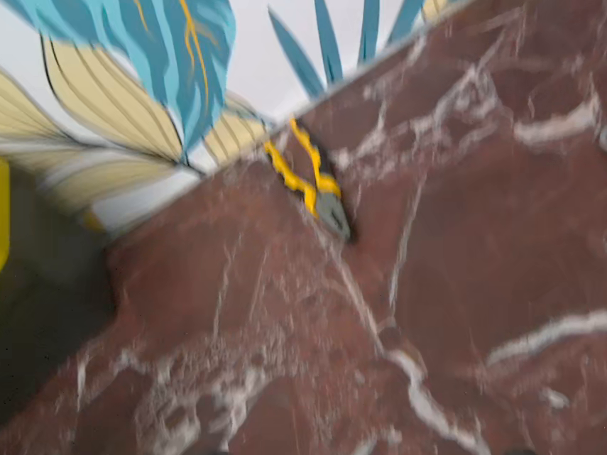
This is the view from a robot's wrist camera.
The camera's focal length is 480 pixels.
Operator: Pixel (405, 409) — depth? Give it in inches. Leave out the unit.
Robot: 13
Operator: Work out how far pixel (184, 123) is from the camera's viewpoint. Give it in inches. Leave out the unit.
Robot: 23
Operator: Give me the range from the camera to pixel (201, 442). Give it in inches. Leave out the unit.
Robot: 16
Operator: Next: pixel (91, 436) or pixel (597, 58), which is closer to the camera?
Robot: pixel (597, 58)
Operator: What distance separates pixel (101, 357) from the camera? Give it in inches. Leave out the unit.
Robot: 21
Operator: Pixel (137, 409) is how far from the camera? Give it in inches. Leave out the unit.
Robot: 19
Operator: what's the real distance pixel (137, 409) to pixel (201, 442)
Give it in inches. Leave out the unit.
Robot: 4
